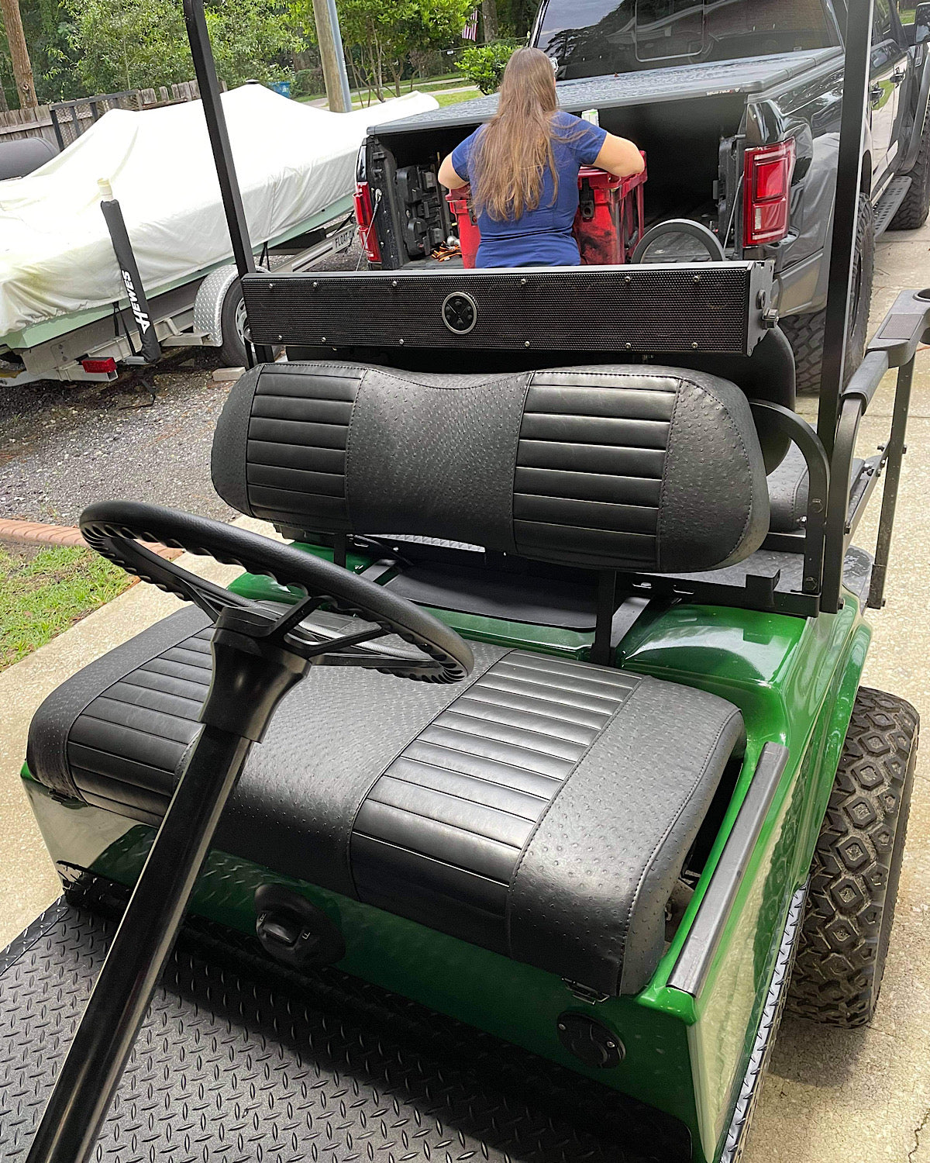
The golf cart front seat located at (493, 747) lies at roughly 168 centimetres from the camera.
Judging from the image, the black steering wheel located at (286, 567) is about 37 centimetres long.
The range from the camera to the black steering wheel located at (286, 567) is 135 centimetres.
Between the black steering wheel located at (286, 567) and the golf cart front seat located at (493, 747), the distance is 42 centimetres.
